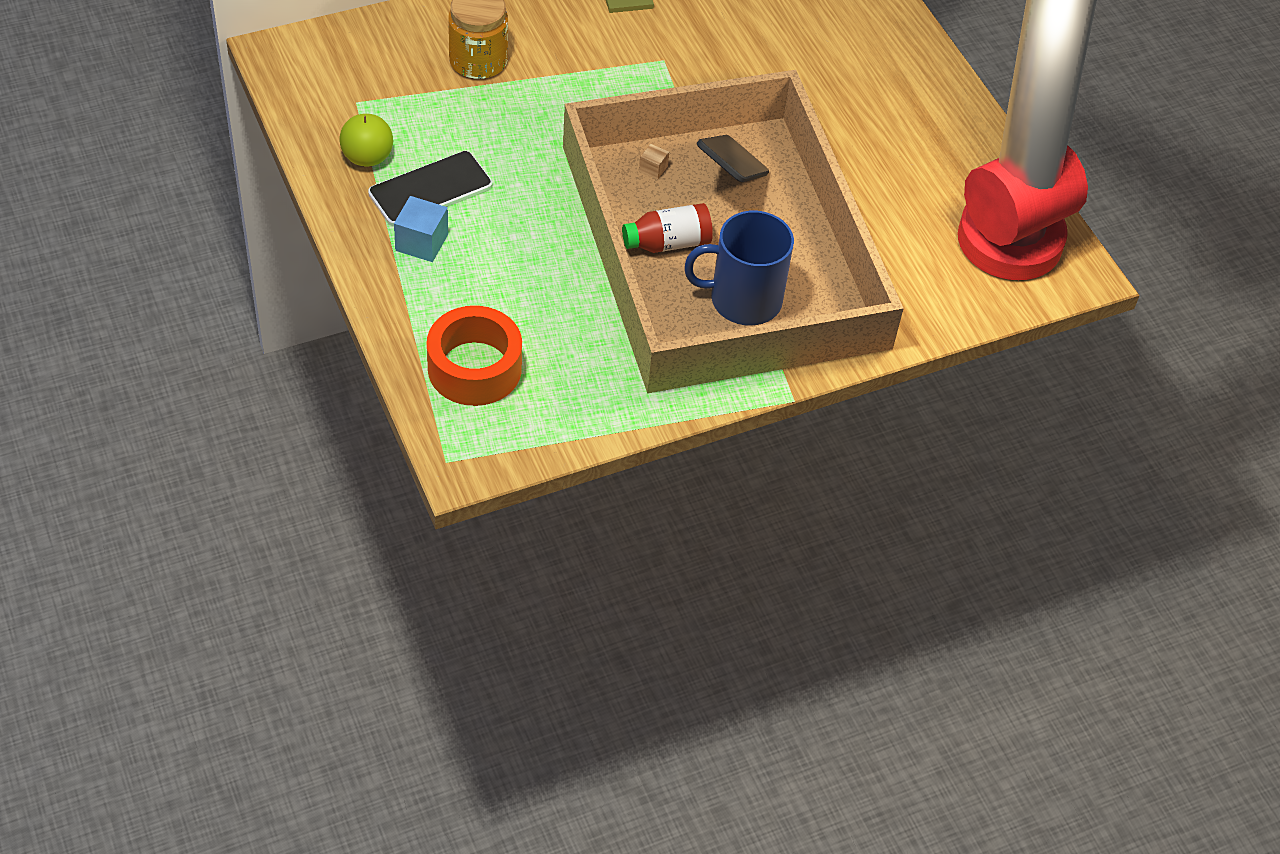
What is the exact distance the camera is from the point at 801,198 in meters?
2.449

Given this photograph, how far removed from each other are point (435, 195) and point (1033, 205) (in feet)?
2.353

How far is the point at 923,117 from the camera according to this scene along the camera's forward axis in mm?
2553

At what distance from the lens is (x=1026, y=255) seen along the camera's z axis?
237.3cm

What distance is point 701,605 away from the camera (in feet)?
9.373

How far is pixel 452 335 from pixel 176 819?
0.820 m

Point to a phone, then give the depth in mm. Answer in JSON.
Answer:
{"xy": [432, 184], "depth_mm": 2418}

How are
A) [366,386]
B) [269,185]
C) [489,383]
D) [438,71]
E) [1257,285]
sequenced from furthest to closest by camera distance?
[1257,285], [366,386], [269,185], [438,71], [489,383]

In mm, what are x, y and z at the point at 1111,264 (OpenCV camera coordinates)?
(579, -199, 2421)

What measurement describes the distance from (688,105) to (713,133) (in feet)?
0.198

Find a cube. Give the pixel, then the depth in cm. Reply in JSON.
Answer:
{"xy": [421, 228], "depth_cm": 232.0}

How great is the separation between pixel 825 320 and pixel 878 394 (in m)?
0.887

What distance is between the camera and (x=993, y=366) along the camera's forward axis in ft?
10.357

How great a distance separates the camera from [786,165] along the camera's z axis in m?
2.482

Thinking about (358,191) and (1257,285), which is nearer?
(358,191)

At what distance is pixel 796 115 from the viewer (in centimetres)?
247.7

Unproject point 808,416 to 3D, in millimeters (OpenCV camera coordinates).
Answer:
(263, -16, 3074)

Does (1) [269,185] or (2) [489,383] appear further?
(1) [269,185]

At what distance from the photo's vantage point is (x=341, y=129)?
95.12 inches
